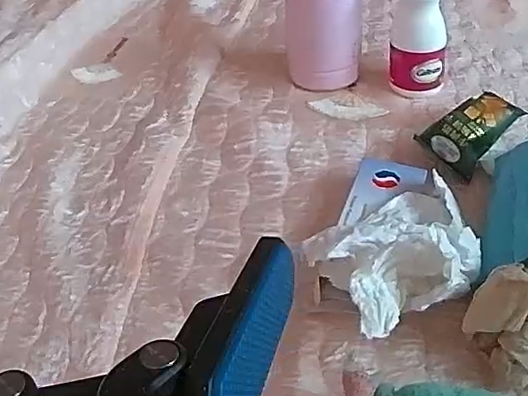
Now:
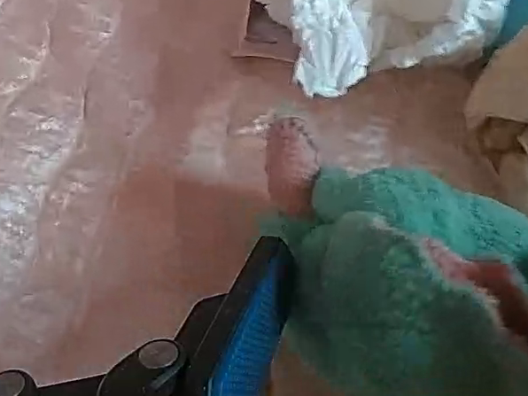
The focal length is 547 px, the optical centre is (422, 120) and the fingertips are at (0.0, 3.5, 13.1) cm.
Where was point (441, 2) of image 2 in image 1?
[438, 265]
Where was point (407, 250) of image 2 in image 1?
out of view
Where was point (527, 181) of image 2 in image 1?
[506, 363]
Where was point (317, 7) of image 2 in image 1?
[364, 285]
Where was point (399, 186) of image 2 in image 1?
out of view
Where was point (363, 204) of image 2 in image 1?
out of view
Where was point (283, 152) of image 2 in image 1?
[354, 389]
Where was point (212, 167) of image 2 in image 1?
[314, 385]
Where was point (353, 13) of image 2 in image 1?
[386, 284]
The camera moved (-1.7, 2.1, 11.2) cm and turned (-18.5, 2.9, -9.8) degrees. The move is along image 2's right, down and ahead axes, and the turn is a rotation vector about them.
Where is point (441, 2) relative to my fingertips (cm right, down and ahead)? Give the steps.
Same point in image 1: (438, 265)
Lens distortion: too large to triangulate
Depth by eye ≈ 15.5 cm
Right of the camera = (x − centre x) × depth / focal length = (441 − 422) × 15.5 / 547 = 0.5 cm
Down from the camera = (y − centre y) × depth / focal length = (2 − 120) × 15.5 / 547 = -3.3 cm
Offset = (right, down, depth) − fingertips = (0.5, -3.3, 15.5) − (0.0, 3.5, 13.1) = (0.5, -6.8, 2.4) cm
Is that point where the fingertips would close? no
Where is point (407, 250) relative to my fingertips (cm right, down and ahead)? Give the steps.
Same point in image 1: out of view, so can't triangulate
Depth by eye ≈ 10.2 cm
Right of the camera = (x − centre x) × depth / focal length = (407 − 422) × 10.2 / 547 = -0.3 cm
Down from the camera = (y − centre y) × depth / focal length = (250 − 120) × 10.2 / 547 = 2.4 cm
Offset = (right, down, depth) − fingertips = (-0.3, 2.4, 10.2) − (0.0, 3.5, 13.1) = (-0.3, -1.1, -2.9) cm
Is that point where the fingertips would close? maybe
